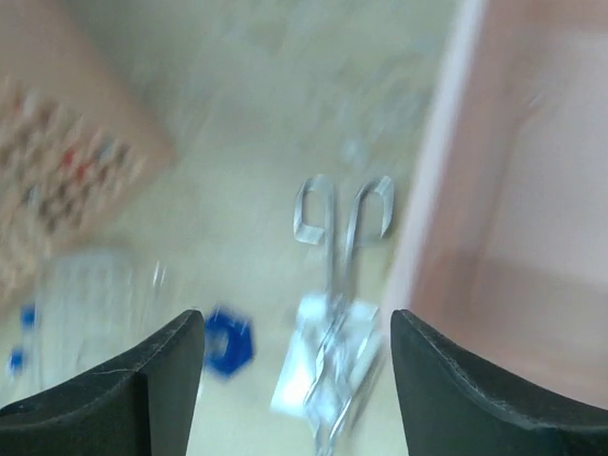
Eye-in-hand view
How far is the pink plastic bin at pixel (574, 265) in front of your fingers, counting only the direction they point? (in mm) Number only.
131
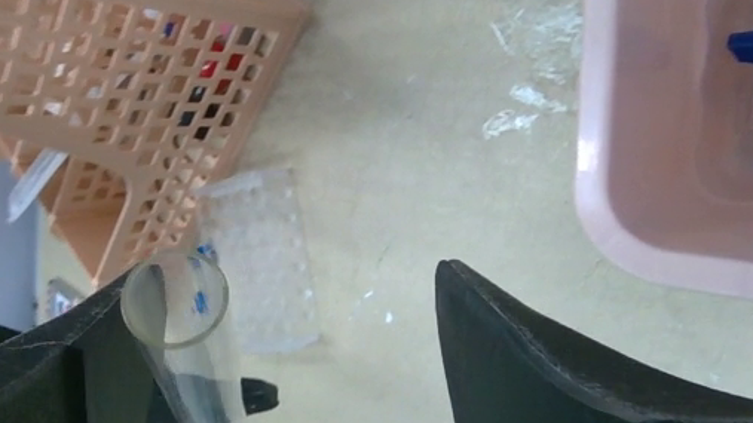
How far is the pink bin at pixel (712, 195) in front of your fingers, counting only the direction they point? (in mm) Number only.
101
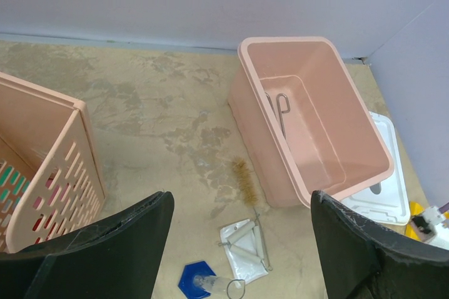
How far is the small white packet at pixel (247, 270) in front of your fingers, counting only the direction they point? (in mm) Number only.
71
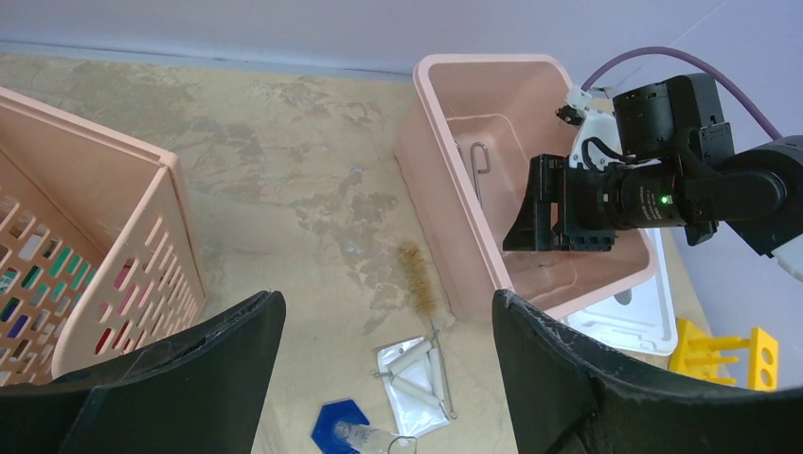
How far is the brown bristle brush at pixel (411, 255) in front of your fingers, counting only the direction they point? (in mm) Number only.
230
